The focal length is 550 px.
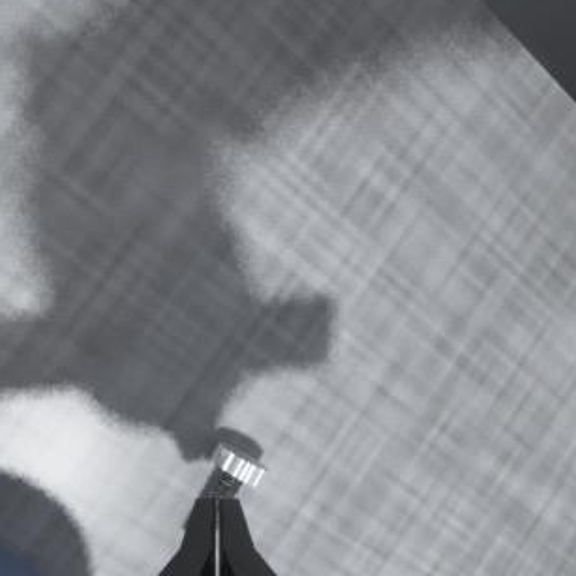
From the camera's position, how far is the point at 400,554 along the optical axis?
20.5cm

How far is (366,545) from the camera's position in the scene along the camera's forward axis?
0.200 meters

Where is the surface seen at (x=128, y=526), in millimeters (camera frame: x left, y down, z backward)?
(53, 79, -172)

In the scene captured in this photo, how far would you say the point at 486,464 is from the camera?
0.218 meters

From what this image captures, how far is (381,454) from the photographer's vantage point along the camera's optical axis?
203mm

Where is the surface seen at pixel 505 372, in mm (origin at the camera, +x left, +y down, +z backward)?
(-83, 34, -221)

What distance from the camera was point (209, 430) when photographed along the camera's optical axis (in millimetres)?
182

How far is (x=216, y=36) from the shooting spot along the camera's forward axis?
18.6cm

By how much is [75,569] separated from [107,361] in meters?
0.069

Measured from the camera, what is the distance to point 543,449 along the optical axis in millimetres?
227

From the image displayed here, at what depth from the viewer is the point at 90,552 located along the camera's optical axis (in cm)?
16.8

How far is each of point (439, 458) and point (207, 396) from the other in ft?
0.309
